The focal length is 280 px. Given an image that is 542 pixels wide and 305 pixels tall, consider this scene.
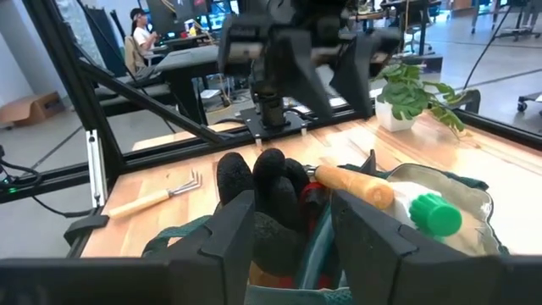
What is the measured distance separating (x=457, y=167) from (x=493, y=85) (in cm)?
346.0

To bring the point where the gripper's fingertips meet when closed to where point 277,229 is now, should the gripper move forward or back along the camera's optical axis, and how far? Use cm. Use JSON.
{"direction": "forward", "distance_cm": 4.6}

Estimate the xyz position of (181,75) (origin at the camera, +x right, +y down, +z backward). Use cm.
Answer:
(-31.1, -28.2, -98.6)

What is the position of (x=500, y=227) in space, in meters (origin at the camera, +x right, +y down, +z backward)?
(0.272, 0.085, -0.320)

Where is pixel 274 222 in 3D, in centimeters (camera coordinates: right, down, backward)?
(0.4, 3.9, -15.7)

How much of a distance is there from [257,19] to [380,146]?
39.5cm

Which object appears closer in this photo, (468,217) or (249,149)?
(468,217)

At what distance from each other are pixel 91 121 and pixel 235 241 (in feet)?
1.860

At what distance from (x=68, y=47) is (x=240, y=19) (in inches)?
16.15

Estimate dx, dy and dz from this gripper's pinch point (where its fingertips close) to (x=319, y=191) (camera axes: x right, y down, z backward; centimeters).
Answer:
(2.3, 0.6, -7.1)

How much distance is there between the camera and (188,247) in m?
0.061

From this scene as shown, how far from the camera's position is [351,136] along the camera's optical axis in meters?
0.588

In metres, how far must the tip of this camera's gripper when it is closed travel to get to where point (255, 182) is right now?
0.067

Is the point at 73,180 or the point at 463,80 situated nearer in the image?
the point at 73,180

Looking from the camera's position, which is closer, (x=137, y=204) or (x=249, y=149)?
(x=137, y=204)

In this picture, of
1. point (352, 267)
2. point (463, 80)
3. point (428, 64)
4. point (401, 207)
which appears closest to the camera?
point (352, 267)

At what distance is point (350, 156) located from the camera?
20.26 inches

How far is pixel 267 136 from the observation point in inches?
23.81

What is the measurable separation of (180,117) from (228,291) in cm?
54.2

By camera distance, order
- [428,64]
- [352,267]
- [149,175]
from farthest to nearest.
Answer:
[428,64]
[149,175]
[352,267]

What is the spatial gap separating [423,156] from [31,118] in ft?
17.687

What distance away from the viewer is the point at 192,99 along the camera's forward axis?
103.8 centimetres

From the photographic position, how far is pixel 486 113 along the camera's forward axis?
2.456m

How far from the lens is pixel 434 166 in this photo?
0.446 metres

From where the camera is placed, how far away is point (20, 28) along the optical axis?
4.249m

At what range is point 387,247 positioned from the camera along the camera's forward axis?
67 mm

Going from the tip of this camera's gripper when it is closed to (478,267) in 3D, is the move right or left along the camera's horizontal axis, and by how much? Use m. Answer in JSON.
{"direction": "right", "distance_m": 0.022}
